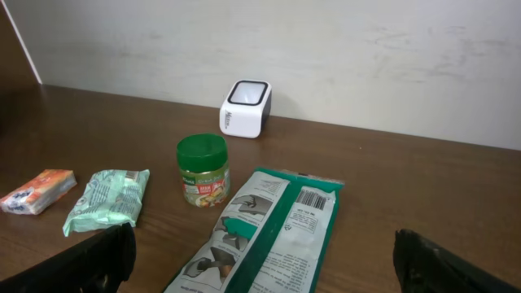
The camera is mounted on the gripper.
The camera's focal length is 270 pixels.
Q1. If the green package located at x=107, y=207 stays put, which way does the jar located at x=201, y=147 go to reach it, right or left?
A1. Left.

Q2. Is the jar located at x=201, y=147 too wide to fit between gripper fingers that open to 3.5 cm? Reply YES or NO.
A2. YES.

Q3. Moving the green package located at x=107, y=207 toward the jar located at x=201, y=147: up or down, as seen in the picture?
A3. Up.

